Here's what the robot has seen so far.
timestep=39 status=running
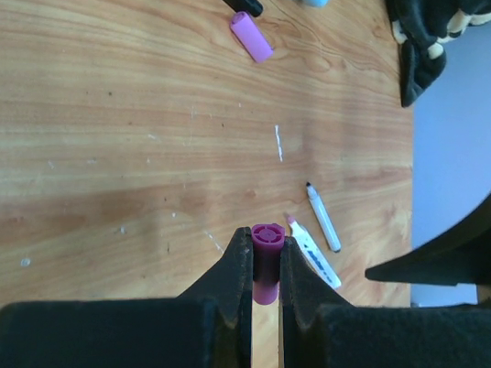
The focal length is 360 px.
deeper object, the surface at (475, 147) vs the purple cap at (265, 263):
the surface at (475, 147)
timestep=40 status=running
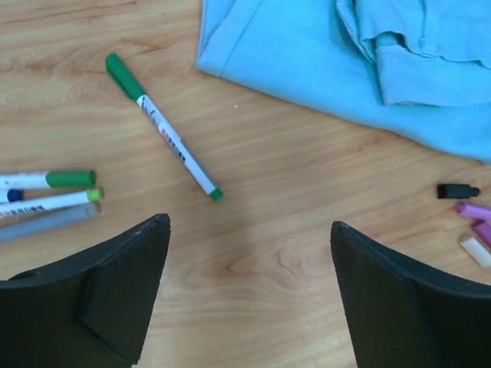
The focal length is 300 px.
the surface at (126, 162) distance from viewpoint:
235 millimetres
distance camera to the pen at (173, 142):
231 millimetres
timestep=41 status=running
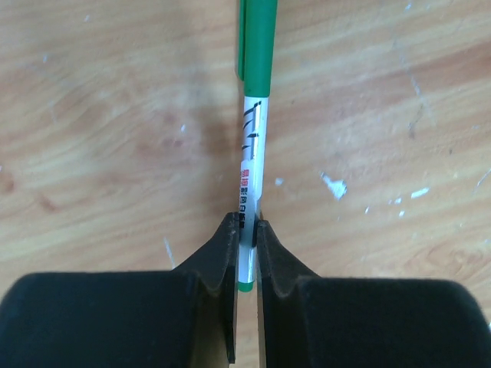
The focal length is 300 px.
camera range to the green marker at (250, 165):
128 millimetres
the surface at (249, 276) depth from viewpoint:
149 millimetres
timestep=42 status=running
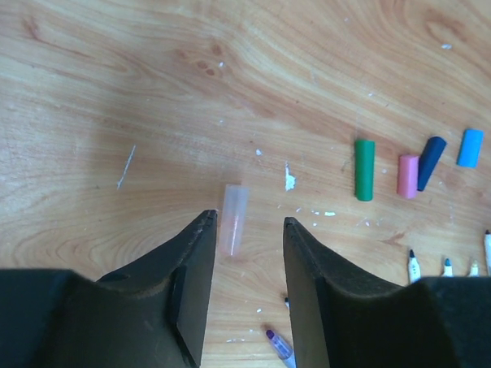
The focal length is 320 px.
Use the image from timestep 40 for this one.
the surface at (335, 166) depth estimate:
255 millimetres
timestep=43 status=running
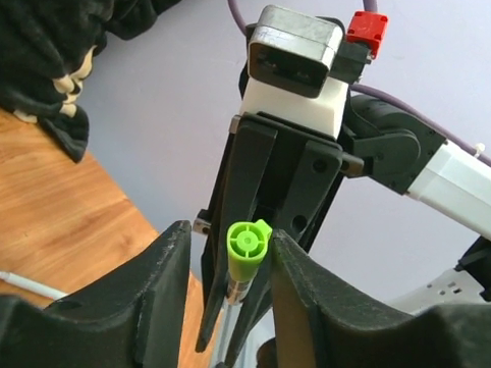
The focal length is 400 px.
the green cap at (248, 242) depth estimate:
112 millimetres
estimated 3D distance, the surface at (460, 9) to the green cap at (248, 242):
697 millimetres
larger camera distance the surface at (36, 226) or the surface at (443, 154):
the surface at (36, 226)
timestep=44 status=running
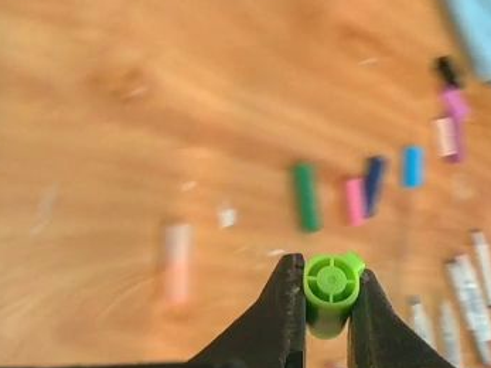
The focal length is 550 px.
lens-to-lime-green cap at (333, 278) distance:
125 millimetres
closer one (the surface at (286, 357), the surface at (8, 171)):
the surface at (286, 357)
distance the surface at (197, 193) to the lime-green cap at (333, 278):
169 millimetres
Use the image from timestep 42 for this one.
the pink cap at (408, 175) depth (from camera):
225 millimetres
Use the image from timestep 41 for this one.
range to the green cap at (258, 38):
112 millimetres
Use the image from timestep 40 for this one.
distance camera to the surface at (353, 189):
255 millimetres
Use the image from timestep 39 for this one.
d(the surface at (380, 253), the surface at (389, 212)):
60 millimetres
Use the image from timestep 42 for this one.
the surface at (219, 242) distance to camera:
183 millimetres
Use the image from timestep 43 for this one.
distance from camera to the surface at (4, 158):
472 millimetres
